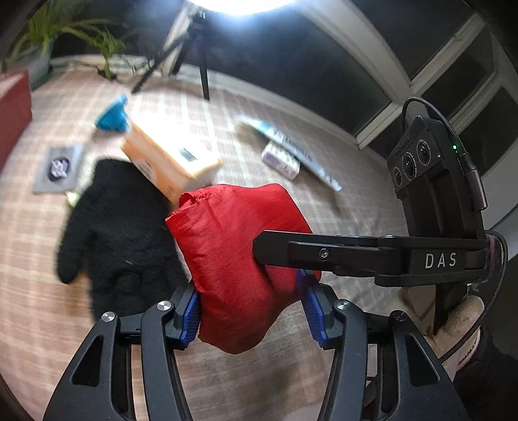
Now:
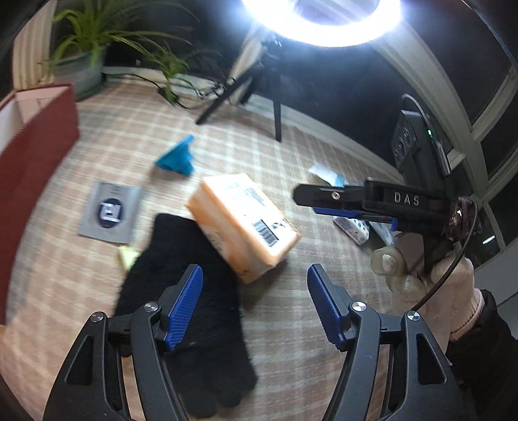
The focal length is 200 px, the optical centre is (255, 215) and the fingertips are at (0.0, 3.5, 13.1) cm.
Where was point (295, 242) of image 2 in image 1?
[217, 167]
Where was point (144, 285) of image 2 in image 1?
[86, 216]
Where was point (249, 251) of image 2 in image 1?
[173, 170]
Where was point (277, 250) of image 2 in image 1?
[197, 168]
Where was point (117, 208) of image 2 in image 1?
[65, 165]
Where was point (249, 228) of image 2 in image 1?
[173, 154]
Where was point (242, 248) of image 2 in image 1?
[167, 169]
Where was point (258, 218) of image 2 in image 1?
[181, 147]
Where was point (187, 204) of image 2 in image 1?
[121, 147]
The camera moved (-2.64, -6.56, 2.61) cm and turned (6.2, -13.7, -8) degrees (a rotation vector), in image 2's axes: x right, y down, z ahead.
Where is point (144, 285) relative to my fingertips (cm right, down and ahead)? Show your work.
Same point in image 1: (86, 216)
Lens distortion: too large to triangulate
Depth ≈ 14.8 cm
Right of the camera ≈ -9.7 cm
Down from the camera ≈ 6.1 cm
Offset = (right, down, depth) - fingertips = (-9.7, 6.1, 14.8) - (0.0, 3.5, 13.1) = (-9.7, 2.6, 1.7) cm
If I closed now, would that point be between the fingertips? no
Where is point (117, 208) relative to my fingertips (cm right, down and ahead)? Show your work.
Same point in image 1: (65, 165)
Lens distortion: too large to triangulate
Depth ≈ 19.1 cm
Right of the camera ≈ -15.9 cm
Down from the camera ≈ -0.8 cm
Offset = (right, down, depth) - fingertips = (-15.9, -0.8, 19.1) - (0.0, 3.5, 13.1) = (-15.9, -4.3, 6.0) cm
If I closed now, would that point be between the fingertips? no
